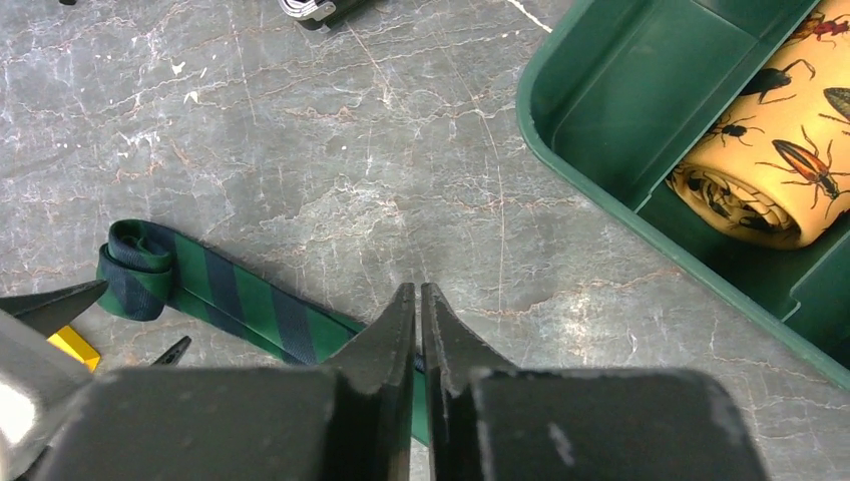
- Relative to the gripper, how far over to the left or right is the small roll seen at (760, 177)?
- 11.5 centimeters to the right, roughly.
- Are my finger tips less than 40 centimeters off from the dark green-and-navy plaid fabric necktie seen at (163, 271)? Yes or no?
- yes
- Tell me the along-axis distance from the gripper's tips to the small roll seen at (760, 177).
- The small roll seen at (760, 177): 2.7 centimeters.
